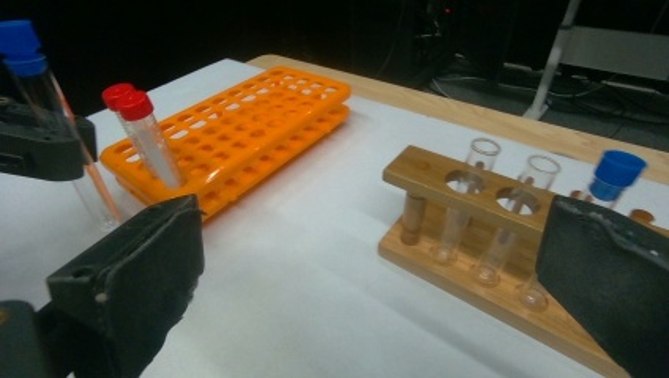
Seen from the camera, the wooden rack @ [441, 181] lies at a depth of 19.9 cm.
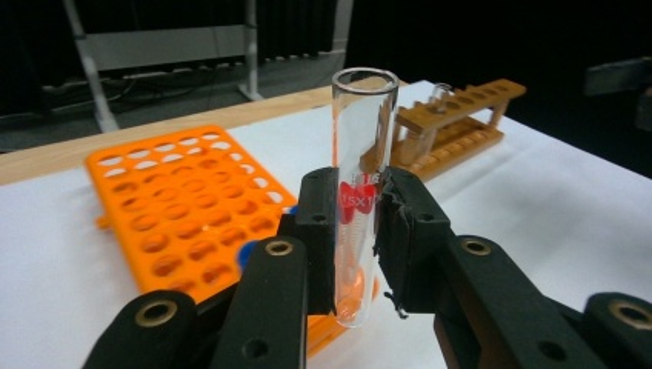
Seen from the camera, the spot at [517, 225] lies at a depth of 35.3 cm.
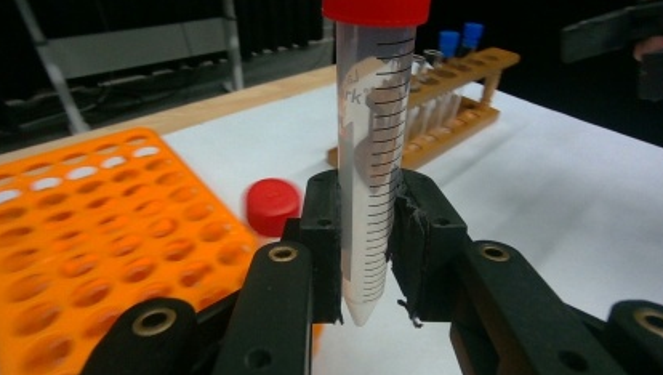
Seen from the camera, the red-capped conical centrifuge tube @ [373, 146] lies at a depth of 7.1 cm.
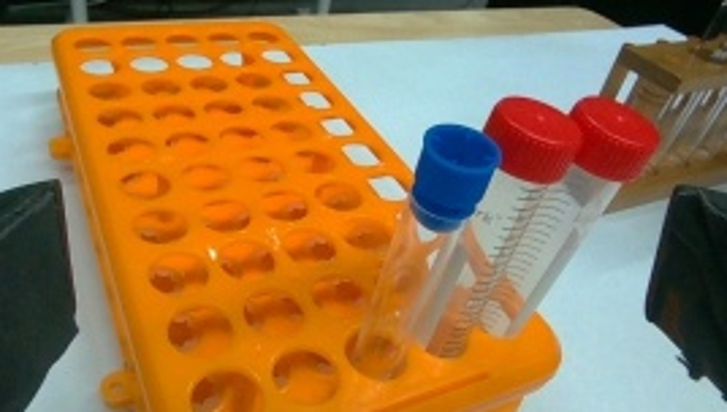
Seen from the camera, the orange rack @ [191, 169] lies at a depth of 21.9 cm.
